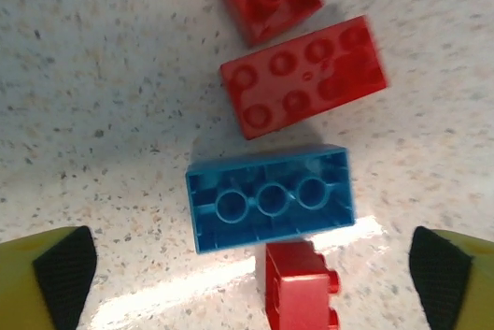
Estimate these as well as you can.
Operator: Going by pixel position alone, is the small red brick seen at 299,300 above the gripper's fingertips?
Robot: No.
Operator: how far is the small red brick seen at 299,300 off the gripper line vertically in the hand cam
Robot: 5 cm down.
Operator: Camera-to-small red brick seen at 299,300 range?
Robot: 13 cm.
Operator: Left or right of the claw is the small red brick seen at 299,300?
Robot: Right.
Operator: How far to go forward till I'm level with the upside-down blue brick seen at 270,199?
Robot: 5 cm.
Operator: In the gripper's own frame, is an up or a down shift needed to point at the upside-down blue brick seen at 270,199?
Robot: Down.
